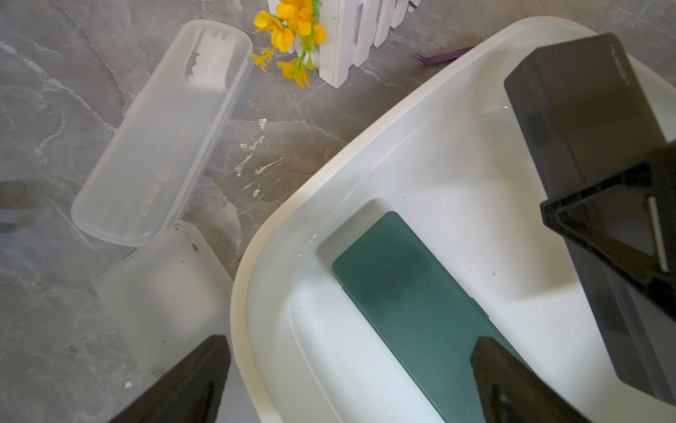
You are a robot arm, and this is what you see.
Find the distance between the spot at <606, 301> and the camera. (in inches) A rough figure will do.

6 inches

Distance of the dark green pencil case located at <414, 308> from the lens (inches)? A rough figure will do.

8 inches

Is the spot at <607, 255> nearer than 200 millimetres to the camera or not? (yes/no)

yes

